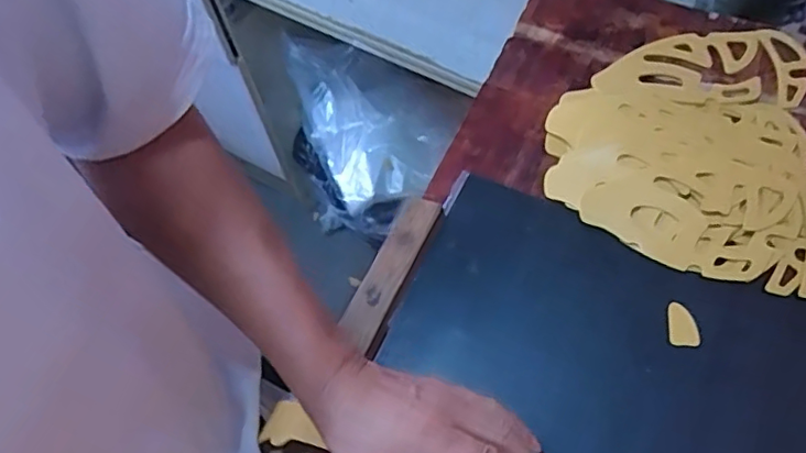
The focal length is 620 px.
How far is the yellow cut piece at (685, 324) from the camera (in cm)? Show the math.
Edges: (679, 302), (679, 347)
Real size ≈ 3.9 cm
Size in the image = 347 − 302 = 45 px
Depth = focal length × real size / size in the image = 620 × 3.9 / 45 = 53.7 cm
